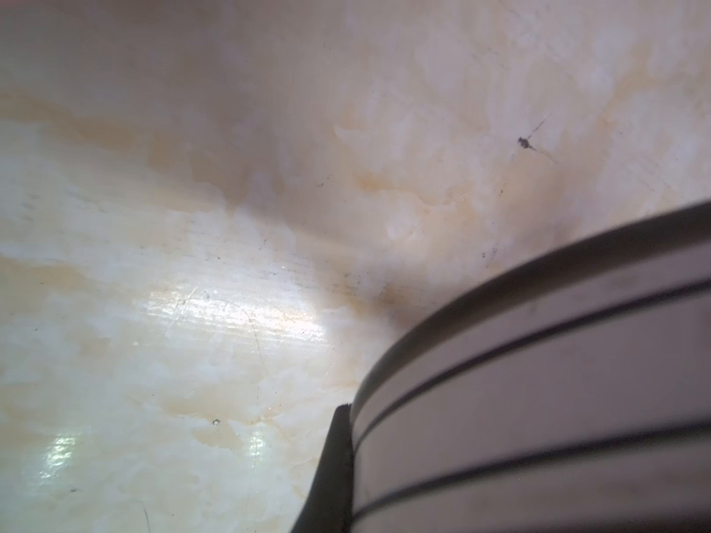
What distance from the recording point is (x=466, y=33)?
0.12 m

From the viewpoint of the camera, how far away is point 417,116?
4.93 inches

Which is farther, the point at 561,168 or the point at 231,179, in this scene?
the point at 561,168

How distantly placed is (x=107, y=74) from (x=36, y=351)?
0.324 ft

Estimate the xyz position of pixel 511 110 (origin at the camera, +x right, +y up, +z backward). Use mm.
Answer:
(75, 70, -140)

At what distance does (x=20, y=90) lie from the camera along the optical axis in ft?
0.28

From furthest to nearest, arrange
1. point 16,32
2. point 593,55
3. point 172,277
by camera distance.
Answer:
point 593,55, point 172,277, point 16,32

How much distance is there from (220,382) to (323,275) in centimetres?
7.0

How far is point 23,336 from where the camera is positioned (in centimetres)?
11.1

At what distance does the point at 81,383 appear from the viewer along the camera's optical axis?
0.12 m

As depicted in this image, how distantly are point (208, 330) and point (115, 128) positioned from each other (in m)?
0.08

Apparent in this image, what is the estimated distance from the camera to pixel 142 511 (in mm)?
166

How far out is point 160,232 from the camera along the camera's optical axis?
11.1cm

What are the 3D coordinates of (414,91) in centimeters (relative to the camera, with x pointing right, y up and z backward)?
(2.5, 6.8, -12.0)

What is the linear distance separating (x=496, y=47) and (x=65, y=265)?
0.608 ft

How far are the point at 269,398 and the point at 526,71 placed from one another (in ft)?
0.65

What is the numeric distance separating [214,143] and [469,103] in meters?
0.11

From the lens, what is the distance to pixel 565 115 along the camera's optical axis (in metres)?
0.15

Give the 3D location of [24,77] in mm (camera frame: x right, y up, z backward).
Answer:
(-93, 50, -83)

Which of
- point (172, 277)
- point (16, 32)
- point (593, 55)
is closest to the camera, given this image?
point (16, 32)

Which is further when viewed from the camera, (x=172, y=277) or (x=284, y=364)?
(x=284, y=364)

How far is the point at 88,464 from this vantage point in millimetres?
143

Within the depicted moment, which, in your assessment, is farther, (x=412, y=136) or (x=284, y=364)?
(x=284, y=364)
